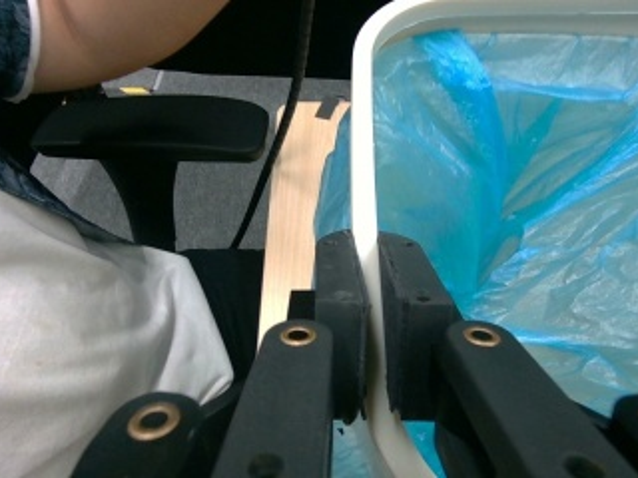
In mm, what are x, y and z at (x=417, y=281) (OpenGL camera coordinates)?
(18, -8, -79)

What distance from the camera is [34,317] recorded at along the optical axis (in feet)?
0.966

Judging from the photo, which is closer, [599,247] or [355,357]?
[355,357]

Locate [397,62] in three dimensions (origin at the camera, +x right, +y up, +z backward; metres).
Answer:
(0.030, 0.066, -0.162)

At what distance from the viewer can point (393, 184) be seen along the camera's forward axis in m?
0.162

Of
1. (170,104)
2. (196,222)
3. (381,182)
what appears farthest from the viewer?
(196,222)

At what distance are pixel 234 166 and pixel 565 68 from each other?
126.8cm

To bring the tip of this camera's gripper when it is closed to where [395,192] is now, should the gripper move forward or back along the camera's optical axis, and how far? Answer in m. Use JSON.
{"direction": "forward", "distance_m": 0.050}

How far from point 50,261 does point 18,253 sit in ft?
0.080

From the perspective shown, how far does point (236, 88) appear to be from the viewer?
1596 millimetres

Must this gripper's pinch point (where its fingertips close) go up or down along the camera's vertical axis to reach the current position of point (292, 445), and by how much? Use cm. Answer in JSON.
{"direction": "down", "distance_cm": 1.7}

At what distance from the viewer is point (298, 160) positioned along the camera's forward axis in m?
0.546

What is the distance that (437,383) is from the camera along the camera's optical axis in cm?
7.3

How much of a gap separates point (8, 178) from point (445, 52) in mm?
299

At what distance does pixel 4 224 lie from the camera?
29.2cm

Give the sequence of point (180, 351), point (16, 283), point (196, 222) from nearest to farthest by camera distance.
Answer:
point (16, 283), point (180, 351), point (196, 222)

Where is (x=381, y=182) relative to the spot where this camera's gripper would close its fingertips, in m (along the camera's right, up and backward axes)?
(0.013, 0.027, -0.048)

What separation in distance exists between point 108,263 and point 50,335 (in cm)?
9.2

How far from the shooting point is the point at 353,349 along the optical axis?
0.077 meters

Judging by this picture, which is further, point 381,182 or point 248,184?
point 248,184

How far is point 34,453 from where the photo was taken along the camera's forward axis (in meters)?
0.275

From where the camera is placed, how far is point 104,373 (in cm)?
32.3

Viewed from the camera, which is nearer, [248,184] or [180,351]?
[180,351]

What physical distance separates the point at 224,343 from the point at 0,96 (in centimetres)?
29.9

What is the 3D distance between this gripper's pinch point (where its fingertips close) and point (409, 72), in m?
0.089

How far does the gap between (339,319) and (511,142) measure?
0.137 meters

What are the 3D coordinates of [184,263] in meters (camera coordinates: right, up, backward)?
(-0.151, -0.028, -0.492)
